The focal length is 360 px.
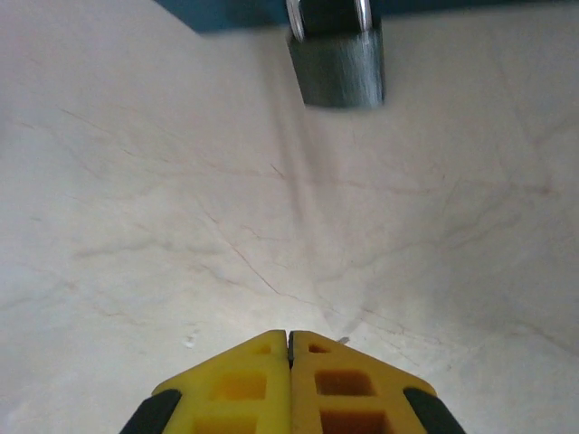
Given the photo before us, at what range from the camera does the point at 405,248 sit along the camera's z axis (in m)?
0.13

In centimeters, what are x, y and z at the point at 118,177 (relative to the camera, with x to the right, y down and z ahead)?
(-9.2, -2.2, 19.4)

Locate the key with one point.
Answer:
(342, 341)

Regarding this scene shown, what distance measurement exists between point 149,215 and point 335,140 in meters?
0.10

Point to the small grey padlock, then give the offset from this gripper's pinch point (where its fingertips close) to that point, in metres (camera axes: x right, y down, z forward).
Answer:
(336, 68), offset (0.016, -0.086, 0.028)

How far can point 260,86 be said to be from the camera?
15.9 cm

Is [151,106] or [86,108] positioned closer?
[151,106]

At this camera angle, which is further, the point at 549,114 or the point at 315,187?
the point at 315,187

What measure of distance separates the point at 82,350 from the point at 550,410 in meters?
0.23

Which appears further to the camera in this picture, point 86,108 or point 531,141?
point 86,108

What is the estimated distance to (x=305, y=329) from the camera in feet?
0.49

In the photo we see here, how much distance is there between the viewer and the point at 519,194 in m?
0.12

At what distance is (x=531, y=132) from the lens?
0.12m

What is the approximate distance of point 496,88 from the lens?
122 millimetres

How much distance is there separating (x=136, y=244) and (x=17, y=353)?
13.0 cm

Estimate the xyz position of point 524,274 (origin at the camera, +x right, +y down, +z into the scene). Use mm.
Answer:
(80, 19, 118)

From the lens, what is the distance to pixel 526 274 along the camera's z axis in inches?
4.65

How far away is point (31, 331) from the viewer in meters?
0.23

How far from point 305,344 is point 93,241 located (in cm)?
16.7
